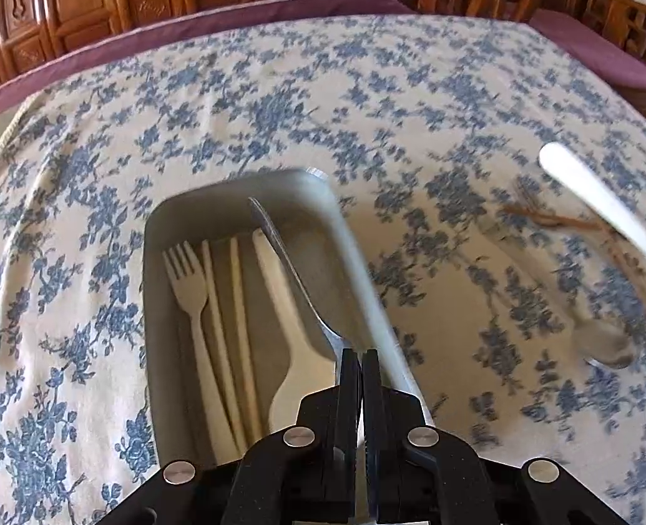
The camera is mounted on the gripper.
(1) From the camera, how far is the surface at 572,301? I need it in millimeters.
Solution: 241 millimeters.
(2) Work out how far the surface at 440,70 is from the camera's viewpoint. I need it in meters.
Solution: 0.443 meters.
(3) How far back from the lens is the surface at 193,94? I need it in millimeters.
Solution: 417 millimeters.
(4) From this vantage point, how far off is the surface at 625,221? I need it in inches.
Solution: 5.4 inches.
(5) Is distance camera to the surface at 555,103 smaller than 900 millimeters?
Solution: Yes.
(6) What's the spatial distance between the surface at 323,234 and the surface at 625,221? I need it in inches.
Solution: 7.7 inches.
